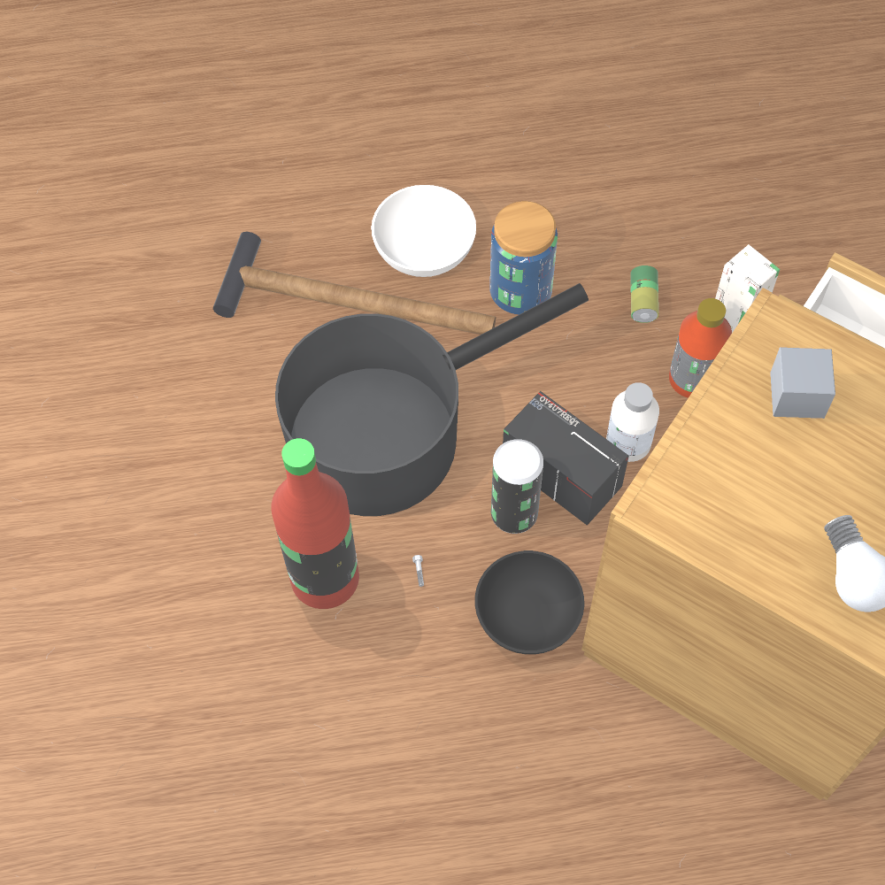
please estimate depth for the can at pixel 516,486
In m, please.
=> 1.54 meters
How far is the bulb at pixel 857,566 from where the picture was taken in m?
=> 1.20 meters
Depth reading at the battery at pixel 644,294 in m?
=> 1.75 meters
